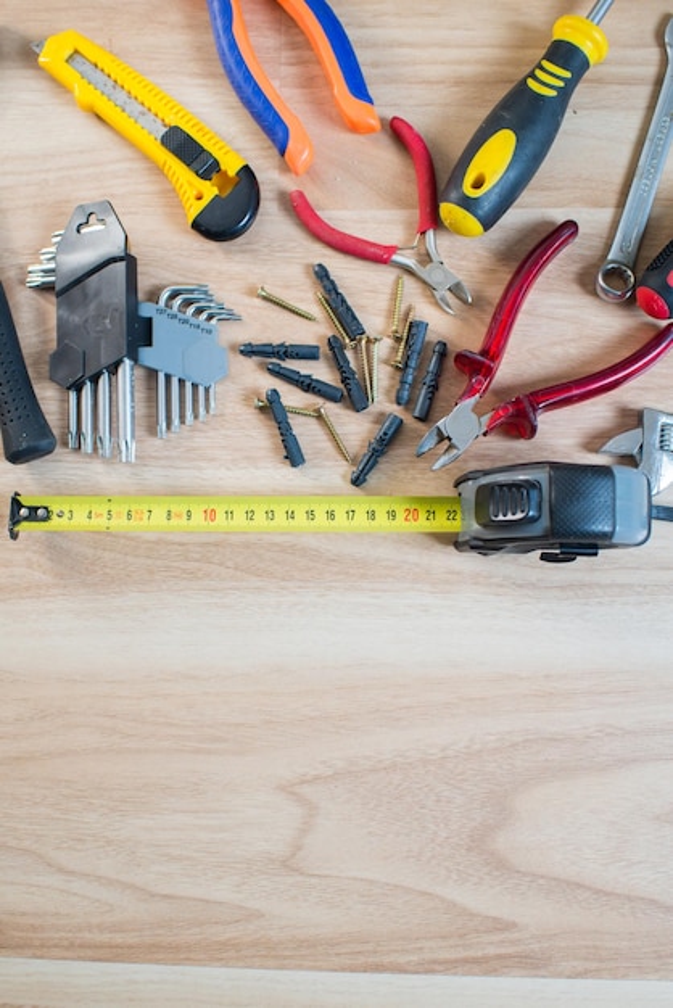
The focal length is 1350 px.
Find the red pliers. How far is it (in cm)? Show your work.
Location: (392, 252)
Edges: (300, 190), (466, 303)
Size in pixels = √((466 - 300)² + (303 - 190)²) = 201 px
Physical size ≈ 10.2 cm
Distance from the camera = focal length · physical size / size in pixels = 1350 · 10.2 / 201 = 68.5 cm
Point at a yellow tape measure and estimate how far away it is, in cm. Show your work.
Location: (232, 514)
Edges: (10, 514), (458, 514)
Size in pixels = 458 - 10 = 448 px
Physical size ≈ 22.4 cm
Distance from the camera = focal length · physical size / size in pixels = 1350 · 22.4 / 448 = 67.5 cm
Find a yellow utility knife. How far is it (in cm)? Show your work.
Location: (158, 134)
Edges: (50, 36), (251, 221)
Size in pixels = √((251 - 50)² + (221 - 36)²) = 273 px
Physical size ≈ 14.0 cm
Distance from the camera = focal length · physical size / size in pixels = 1350 · 14.0 / 273 = 69.2 cm
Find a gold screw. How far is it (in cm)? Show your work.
Location: (396, 308)
Edges: (393, 338), (400, 277)
Size in pixels = √((400 - 393)² + (338 - 277)²) = 61 px
Physical size ≈ 3.2 cm
Distance from the camera = focal length · physical size / size in pixels = 1350 · 3.2 / 61 = 70.8 cm
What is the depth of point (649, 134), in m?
0.698
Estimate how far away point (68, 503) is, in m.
0.679
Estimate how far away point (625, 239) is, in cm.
69.0
